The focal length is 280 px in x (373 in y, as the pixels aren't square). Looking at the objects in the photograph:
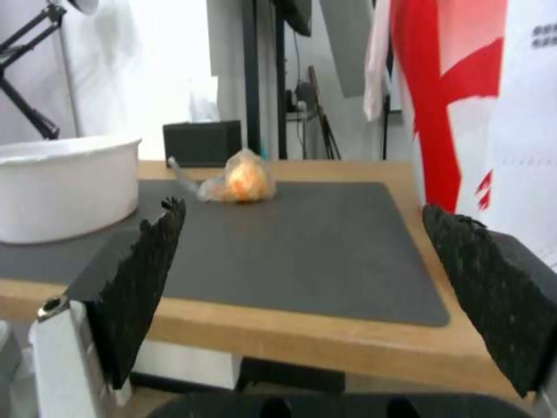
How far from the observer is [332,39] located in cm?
190.8

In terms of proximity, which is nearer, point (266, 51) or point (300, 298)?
point (300, 298)

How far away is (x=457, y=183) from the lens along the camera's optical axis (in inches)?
9.01

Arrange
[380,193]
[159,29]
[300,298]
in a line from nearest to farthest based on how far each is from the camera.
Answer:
[300,298], [380,193], [159,29]

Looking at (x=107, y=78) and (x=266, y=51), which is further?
(x=266, y=51)

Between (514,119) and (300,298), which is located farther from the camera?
(300,298)

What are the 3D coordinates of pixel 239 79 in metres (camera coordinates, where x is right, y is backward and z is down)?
(-0.155, -1.092, -0.377)

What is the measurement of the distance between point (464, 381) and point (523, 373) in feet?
0.489

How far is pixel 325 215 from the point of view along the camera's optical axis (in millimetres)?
452

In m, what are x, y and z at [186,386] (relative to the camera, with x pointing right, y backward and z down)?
(-0.398, -1.206, 0.568)

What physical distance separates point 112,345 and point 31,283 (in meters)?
0.343

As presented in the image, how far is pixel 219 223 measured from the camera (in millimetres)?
434

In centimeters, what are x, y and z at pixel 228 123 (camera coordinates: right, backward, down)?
(-14.3, -79.1, -17.9)

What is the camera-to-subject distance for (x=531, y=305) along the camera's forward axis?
0.074m

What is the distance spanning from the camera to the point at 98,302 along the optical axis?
0.073 m

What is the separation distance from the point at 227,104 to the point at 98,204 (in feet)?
2.228

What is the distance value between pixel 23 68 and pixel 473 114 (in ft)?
4.297

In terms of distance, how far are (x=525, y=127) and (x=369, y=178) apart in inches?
17.75

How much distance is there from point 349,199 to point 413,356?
327mm

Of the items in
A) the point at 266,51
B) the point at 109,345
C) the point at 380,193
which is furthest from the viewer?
the point at 266,51

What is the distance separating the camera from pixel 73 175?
1.207 ft

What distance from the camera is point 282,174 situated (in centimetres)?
70.8

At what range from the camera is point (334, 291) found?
0.900 feet
